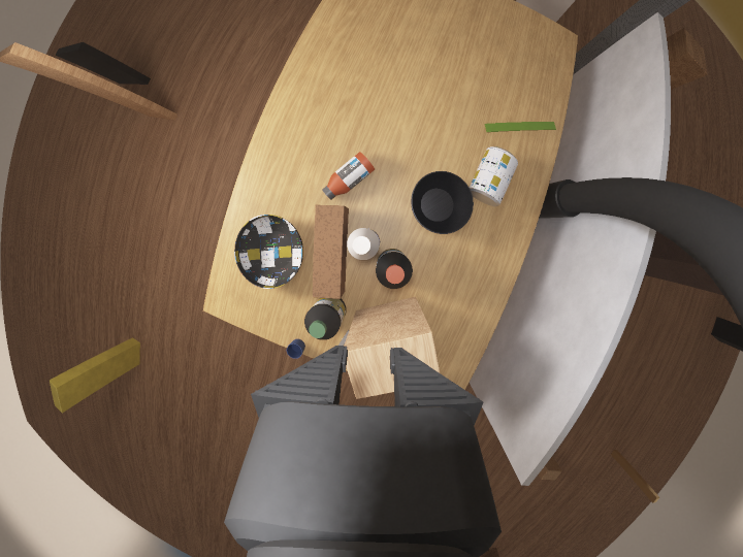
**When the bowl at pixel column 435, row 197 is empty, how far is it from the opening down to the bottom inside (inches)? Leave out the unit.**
2.4

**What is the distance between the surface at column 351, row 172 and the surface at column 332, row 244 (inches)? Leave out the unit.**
5.9

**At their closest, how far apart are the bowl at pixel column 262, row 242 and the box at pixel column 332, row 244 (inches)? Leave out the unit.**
1.1

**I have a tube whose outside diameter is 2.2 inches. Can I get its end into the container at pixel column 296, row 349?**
no

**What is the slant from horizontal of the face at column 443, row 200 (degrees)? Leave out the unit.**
0

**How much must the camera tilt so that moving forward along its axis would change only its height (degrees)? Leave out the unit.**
10

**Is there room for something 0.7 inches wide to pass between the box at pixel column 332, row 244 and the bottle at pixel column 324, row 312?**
no

